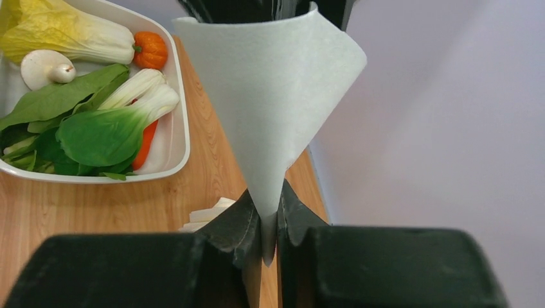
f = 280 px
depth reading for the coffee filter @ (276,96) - 8.4 centimetres
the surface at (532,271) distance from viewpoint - 47.9 centimetres
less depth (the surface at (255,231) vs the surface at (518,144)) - The surface at (255,231)
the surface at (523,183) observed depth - 49.3 centimetres
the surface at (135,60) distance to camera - 56.9 centimetres
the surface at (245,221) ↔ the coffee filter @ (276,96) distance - 4.0 centimetres
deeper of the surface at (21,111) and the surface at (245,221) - The surface at (21,111)
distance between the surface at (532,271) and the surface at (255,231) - 63.8 centimetres
